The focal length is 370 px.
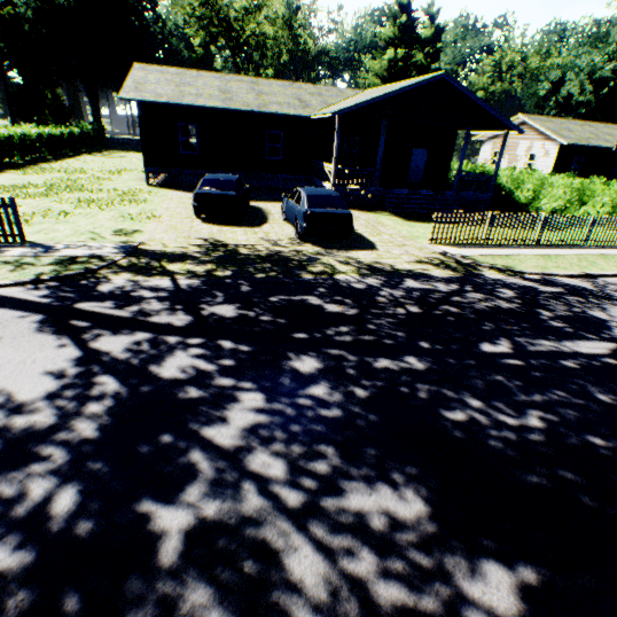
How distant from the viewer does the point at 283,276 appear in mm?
9621

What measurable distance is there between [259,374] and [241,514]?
7.65 ft

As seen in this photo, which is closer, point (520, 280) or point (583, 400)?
point (583, 400)

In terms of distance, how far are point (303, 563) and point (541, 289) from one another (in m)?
9.93

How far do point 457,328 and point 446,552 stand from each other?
494cm

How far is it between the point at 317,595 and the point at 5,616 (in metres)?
2.35

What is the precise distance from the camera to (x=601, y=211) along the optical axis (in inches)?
789

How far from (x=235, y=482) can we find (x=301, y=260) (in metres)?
7.65

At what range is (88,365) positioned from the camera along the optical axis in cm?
564

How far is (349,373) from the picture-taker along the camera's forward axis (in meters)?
5.88

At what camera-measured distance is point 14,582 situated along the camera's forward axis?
9.74ft

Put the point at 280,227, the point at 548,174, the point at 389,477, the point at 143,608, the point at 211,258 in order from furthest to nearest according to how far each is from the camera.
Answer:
the point at 548,174
the point at 280,227
the point at 211,258
the point at 389,477
the point at 143,608

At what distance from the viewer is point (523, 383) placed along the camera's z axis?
5.92 m

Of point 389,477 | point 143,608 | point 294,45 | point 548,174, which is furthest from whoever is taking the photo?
point 294,45

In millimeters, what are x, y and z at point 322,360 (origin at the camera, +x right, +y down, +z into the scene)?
(243, 877, 6165)

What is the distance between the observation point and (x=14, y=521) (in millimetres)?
3414

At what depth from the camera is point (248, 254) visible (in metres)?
11.2

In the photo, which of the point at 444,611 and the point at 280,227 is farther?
the point at 280,227

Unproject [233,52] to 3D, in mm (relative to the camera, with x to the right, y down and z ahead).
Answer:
(-10384, -35516, 51528)

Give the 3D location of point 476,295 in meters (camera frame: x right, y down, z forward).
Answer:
(4.33, -0.34, 9.37)

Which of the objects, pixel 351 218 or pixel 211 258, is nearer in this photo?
pixel 211 258

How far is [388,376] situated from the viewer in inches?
231

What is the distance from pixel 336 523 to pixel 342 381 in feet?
7.68
